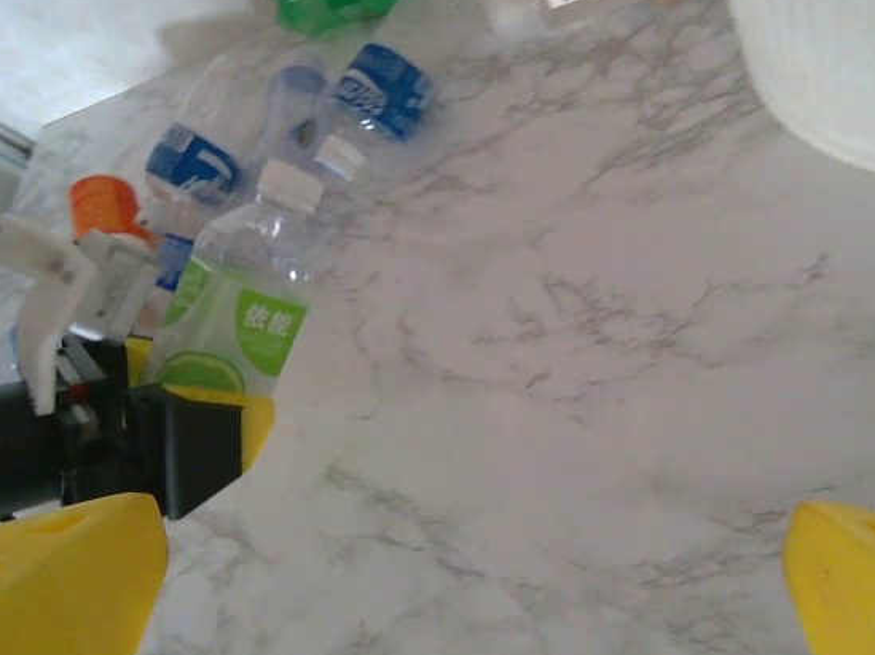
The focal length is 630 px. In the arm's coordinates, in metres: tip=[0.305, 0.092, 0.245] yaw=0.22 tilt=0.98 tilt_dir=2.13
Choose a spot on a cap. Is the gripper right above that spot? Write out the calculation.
Cap: at (335, 155)
Where the gripper would land: (712, 581)
Gap right in the picture: about -0.190 m
Gap up in the picture: about 0.262 m
Picture right, in the arm's axes = (cos(yaw), sin(yaw)) = (cos(0.22), sin(0.22)) = (0.976, 0.218)
Picture up, in the arm's axes = (-sin(yaw), cos(yaw)) = (-0.218, 0.976)
Move = gap right * picture right + gap up * picture up = -0.190 * (0.976, 0.218) + 0.262 * (-0.218, 0.976) = (-0.243, 0.214) m
Goal = tip + move = (0.305, 0.092) + (-0.243, 0.214) = (0.062, 0.306) m
Distance to move = sqrt((-0.243)^2 + 0.214^2) = 0.324 m
Lined up (within 0.02 m)? 0.324 >= 0.02, so no
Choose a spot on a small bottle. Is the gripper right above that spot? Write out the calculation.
Small bottle: at (378, 101)
Where the gripper would land: (712, 581)
Gap right in the picture: about -0.153 m
Gap up in the picture: about 0.288 m
Picture right, in the arm's axes = (cos(yaw), sin(yaw)) = (cos(0.22), sin(0.22)) = (0.976, 0.218)
Picture up, in the arm's axes = (-sin(yaw), cos(yaw)) = (-0.218, 0.976)
Move = gap right * picture right + gap up * picture up = -0.153 * (0.976, 0.218) + 0.288 * (-0.218, 0.976) = (-0.212, 0.248) m
Goal = tip + move = (0.305, 0.092) + (-0.212, 0.248) = (0.093, 0.340) m
Distance to move = sqrt((-0.212)^2 + 0.248^2) = 0.326 m
Lined up (within 0.02 m)? 0.326 >= 0.02, so no
